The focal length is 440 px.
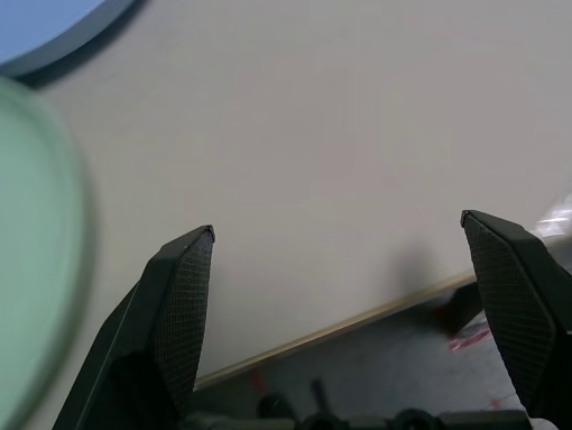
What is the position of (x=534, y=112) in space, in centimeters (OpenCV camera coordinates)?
(10.7, -4.4, 18.4)

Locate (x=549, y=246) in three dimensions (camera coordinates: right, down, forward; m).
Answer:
(0.102, 0.012, 0.167)

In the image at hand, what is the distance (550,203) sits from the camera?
0.17m

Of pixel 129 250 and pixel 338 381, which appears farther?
pixel 338 381

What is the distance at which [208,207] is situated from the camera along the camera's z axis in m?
0.20

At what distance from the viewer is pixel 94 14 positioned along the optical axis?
225 millimetres

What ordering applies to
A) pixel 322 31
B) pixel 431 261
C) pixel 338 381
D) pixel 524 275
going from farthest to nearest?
1. pixel 338 381
2. pixel 322 31
3. pixel 431 261
4. pixel 524 275

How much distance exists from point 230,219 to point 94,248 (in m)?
0.07

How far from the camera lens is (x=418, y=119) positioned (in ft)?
0.64

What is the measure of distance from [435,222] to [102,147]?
0.17 metres

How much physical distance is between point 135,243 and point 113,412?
0.436 ft

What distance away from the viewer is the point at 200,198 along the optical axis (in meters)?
0.20

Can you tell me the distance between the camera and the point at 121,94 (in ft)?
0.77

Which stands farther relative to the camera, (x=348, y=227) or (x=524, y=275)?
(x=348, y=227)

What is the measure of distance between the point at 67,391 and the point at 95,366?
12.7 centimetres

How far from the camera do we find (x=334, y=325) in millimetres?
171

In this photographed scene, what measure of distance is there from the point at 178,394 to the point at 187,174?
0.13 meters

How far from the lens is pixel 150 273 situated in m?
0.10

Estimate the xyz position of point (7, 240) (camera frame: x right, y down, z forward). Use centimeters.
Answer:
(-13.4, 1.2, 21.6)

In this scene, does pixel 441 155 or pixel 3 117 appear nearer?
pixel 441 155

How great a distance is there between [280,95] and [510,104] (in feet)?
0.34

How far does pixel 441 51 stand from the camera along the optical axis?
20.5 cm

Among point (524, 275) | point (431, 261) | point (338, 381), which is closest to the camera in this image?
point (524, 275)
